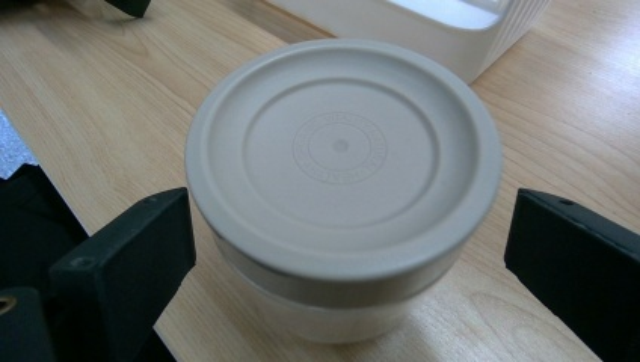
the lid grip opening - 7.6 cm
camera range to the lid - 9.0 cm
